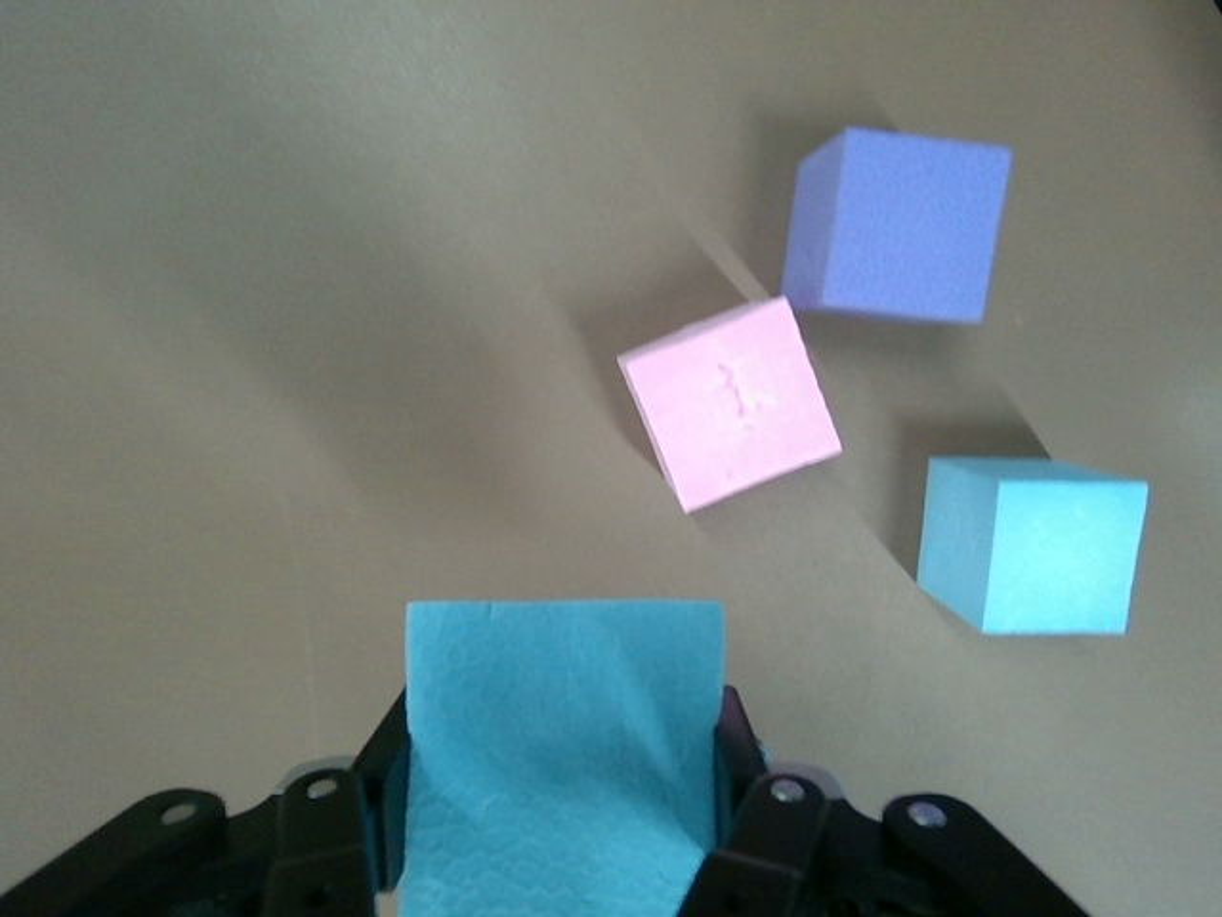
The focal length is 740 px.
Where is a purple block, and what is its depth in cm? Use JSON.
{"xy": [896, 224], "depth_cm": 25.9}
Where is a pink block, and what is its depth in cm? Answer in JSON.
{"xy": [732, 402], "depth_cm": 26.8}
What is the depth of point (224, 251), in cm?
30.8
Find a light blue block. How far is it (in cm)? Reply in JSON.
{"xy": [564, 753], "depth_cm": 13.9}
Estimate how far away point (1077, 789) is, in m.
0.370
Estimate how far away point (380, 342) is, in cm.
31.7
